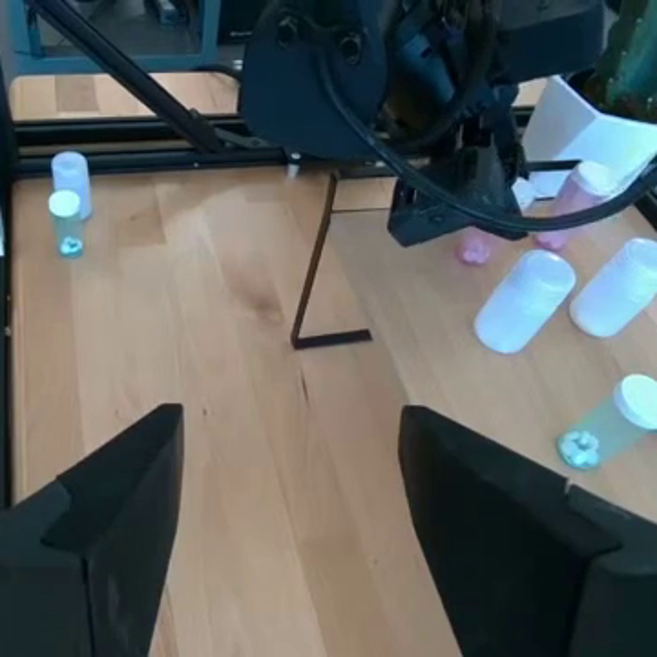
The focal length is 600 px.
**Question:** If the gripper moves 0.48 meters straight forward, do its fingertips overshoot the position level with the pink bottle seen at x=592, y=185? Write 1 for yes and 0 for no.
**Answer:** 1

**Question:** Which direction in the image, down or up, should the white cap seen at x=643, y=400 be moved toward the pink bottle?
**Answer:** up

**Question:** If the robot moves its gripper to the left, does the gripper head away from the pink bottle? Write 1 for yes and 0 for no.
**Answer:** 1

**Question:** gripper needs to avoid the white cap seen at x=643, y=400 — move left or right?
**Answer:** left

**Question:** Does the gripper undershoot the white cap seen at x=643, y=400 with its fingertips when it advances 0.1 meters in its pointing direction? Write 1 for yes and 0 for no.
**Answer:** 1

